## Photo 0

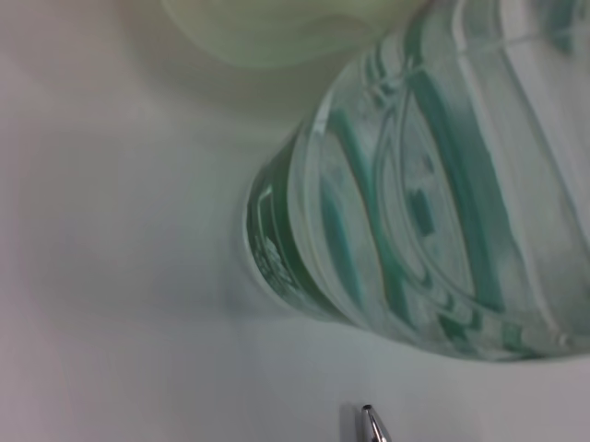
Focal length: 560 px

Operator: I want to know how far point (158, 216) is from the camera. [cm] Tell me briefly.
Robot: Estimated at 18.3 cm.
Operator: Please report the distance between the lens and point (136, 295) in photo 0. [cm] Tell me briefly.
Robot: Estimated at 18.0 cm.
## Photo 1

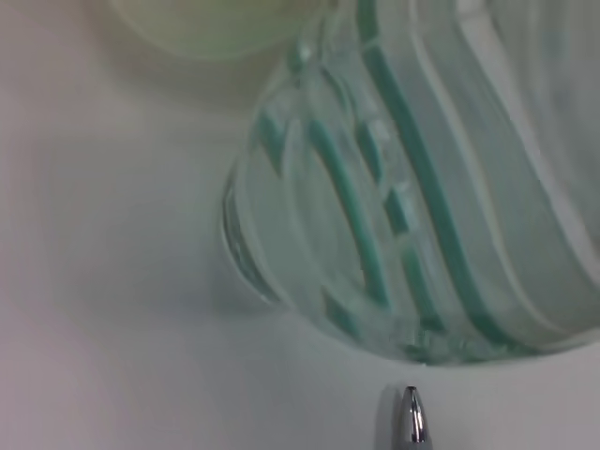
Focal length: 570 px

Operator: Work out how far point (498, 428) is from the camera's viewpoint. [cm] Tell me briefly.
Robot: Point (498, 428) sits about 19.6 cm away.
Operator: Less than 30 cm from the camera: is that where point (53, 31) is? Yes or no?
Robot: Yes
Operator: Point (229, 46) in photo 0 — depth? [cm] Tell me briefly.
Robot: Somewhere near 19.3 cm.
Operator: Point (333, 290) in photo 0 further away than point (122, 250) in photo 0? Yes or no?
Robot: No
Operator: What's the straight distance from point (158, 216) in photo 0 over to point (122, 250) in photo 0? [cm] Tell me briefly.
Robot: My estimate is 1.6 cm.
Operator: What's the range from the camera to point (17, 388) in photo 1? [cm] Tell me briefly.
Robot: I'd say 17.3 cm.
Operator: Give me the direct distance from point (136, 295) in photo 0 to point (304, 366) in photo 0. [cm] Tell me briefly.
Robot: Looks like 6.0 cm.
